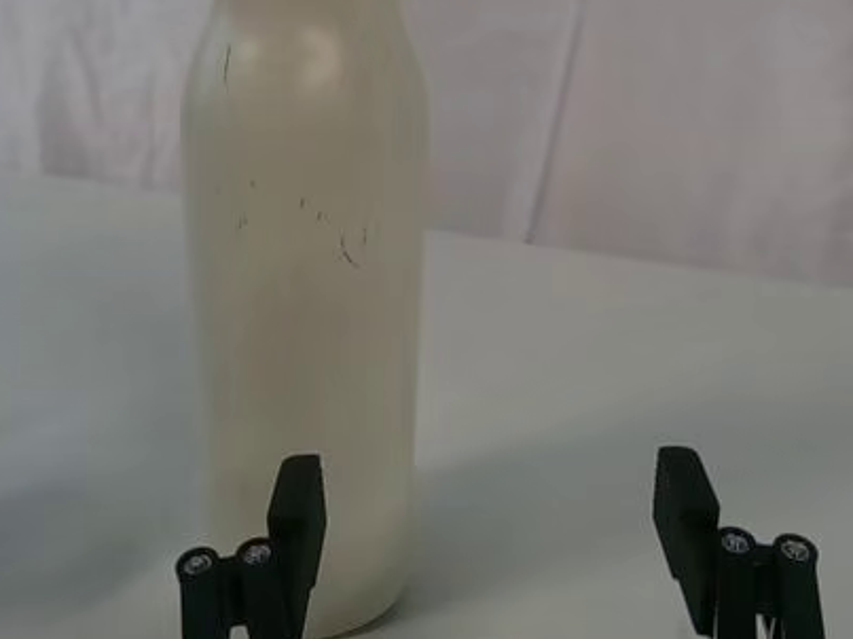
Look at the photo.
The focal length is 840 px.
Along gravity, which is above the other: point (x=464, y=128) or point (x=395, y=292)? Point (x=395, y=292).
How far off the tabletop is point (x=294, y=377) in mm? 96 millimetres.
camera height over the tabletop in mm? 208 millimetres.
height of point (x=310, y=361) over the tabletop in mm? 101 millimetres.
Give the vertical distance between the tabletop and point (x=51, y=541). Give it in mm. 0 millimetres.
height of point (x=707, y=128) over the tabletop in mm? 84 millimetres.
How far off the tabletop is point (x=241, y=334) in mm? 106 millimetres.
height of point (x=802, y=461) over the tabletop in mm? 0 millimetres.
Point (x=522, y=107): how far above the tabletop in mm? 86 millimetres.
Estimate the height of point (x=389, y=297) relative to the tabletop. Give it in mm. 114 millimetres.
